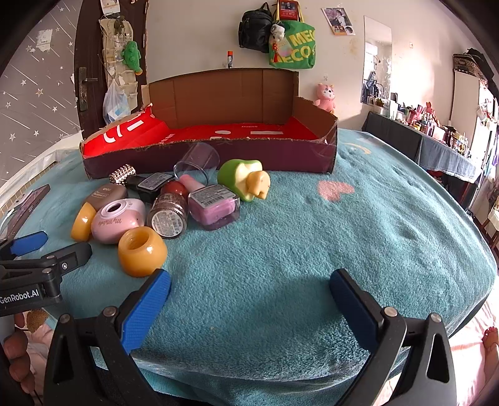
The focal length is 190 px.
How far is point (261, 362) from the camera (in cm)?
7.2
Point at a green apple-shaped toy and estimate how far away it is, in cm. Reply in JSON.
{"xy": [245, 178], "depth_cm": 15.6}
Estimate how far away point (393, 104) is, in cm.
103.7
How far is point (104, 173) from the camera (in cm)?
21.8
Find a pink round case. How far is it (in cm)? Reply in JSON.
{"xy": [120, 216], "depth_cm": 12.3}
